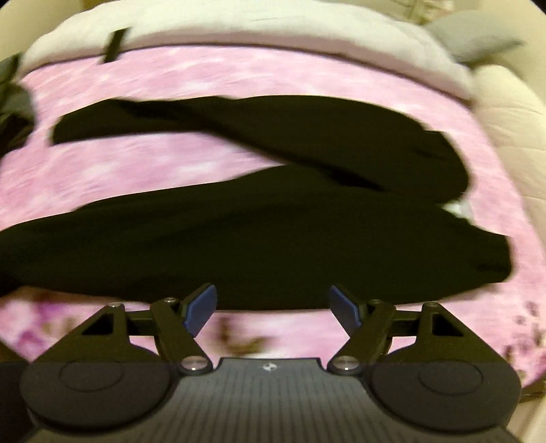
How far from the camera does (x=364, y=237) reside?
36.6 cm

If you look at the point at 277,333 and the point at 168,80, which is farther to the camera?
the point at 168,80

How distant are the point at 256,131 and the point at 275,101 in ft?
0.350

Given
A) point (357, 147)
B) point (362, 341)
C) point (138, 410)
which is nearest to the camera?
point (138, 410)

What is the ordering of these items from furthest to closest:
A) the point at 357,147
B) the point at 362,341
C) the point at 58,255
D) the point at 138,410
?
the point at 357,147
the point at 58,255
the point at 362,341
the point at 138,410

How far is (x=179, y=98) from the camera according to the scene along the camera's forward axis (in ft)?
1.615

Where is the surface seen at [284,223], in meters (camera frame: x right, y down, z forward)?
(0.011, -0.017, 0.362)

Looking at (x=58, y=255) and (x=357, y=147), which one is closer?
(x=58, y=255)

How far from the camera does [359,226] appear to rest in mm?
373

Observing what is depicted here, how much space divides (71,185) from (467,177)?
85.1cm

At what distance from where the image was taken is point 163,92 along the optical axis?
0.501 metres

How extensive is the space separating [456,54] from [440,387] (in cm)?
126.1

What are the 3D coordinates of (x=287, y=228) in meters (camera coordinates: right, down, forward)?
(0.016, -0.009, 0.359)

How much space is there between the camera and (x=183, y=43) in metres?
0.661

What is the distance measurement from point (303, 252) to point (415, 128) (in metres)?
0.468

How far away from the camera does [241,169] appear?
410 millimetres

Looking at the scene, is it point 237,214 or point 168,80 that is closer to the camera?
point 237,214

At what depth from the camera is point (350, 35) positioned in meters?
0.625

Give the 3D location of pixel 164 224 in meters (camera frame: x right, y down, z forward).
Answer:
(-0.157, -0.015, 0.335)

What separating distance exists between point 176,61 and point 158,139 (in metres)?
0.377

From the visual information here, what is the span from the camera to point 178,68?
1.844ft

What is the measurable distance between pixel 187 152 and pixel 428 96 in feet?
2.655

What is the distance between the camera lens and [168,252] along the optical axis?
32.1cm
